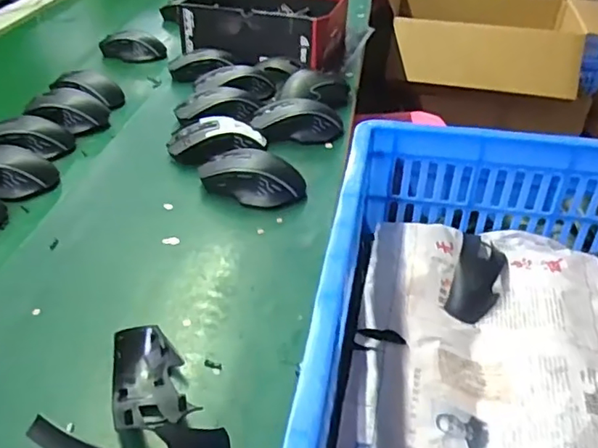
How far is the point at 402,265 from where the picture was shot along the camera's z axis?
1.950ft

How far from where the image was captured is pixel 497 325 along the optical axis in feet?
1.83

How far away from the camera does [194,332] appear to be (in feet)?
1.49

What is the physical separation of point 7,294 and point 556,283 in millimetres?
526

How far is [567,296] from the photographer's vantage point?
570 millimetres

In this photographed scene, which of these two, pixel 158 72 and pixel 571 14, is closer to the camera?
pixel 158 72

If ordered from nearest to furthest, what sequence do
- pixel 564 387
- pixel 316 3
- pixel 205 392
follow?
pixel 205 392, pixel 564 387, pixel 316 3

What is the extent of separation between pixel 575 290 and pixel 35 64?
3.290ft

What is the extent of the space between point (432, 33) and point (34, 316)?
1294 mm

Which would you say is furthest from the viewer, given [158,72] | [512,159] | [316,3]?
[316,3]

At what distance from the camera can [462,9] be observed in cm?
176.8

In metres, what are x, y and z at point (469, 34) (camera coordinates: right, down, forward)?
(0.440, -0.491, 1.473)

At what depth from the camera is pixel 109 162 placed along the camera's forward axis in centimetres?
67.2

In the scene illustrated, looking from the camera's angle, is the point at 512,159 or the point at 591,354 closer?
the point at 591,354

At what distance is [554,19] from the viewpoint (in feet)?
5.52

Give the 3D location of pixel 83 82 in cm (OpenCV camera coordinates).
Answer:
(-30.4, -20.0, 78.5)

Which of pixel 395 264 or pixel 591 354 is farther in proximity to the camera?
pixel 395 264

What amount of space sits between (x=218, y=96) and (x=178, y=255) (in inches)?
11.56

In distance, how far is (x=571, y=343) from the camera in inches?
20.85

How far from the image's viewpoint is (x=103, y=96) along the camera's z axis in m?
0.78

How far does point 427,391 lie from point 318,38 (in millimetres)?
561

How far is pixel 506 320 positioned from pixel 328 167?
0.839 ft

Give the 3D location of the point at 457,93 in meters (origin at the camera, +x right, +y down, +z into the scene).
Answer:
(0.436, -0.359, 1.566)
